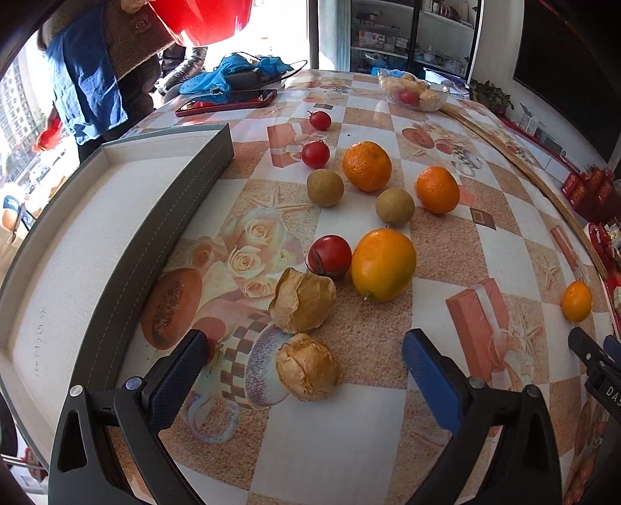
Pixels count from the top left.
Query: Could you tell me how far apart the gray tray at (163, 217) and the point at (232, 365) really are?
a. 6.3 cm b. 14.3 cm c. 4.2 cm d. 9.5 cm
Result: d
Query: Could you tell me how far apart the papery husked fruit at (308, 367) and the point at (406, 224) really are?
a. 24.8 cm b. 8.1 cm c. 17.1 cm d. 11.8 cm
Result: d
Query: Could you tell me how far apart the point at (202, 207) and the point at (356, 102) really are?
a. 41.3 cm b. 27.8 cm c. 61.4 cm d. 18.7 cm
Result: b
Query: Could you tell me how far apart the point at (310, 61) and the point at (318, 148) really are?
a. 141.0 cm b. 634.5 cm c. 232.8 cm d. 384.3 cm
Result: a
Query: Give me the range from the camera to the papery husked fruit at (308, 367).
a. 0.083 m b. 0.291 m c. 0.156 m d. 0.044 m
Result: a
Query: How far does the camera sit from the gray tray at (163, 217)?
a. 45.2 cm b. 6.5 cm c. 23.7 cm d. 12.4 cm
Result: d
